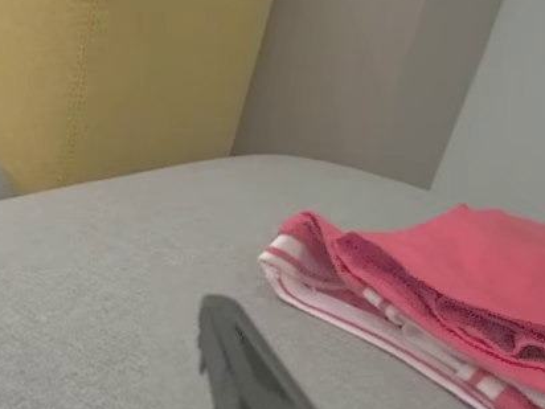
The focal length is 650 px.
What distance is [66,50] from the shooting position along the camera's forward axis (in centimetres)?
58.2

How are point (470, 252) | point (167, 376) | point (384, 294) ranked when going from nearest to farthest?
point (167, 376), point (384, 294), point (470, 252)

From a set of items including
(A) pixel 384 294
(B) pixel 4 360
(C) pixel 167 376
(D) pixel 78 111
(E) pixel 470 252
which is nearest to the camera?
(B) pixel 4 360

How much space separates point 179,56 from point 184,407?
0.51m

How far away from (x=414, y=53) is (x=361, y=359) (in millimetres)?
532

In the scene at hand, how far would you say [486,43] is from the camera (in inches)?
37.10

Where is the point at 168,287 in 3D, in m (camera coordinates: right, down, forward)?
(-0.046, 0.038, 0.297)

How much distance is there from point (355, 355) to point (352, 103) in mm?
522

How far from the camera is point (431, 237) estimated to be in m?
0.34

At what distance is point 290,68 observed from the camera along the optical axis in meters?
0.80

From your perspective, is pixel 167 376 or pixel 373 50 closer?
pixel 167 376

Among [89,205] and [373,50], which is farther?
[373,50]

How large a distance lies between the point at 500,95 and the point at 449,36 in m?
0.19

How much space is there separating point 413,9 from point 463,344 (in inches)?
20.55

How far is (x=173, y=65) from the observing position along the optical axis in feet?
2.21

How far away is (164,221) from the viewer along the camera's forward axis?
0.38m

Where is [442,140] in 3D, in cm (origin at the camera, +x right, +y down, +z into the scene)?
(21.2, -8.0, 96.2)

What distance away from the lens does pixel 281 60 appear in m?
0.81

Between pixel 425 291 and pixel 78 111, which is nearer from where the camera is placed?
pixel 425 291

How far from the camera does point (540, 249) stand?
1.121 ft

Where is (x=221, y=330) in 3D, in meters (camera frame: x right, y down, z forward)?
(-0.007, 0.018, 0.095)

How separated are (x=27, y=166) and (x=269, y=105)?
320 millimetres

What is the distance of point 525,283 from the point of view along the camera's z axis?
314 mm
